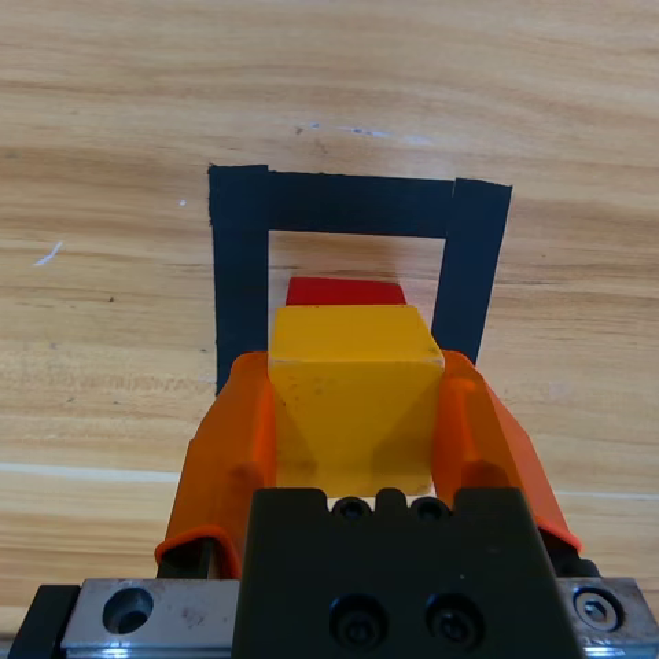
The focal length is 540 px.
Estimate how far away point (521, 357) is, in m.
0.210
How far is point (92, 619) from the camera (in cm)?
7.5
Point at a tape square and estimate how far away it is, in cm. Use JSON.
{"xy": [239, 275], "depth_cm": 19.5}
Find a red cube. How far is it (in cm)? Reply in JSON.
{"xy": [345, 291], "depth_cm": 19.2}
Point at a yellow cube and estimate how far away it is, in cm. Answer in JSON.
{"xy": [354, 371], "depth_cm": 12.5}
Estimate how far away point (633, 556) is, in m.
0.257
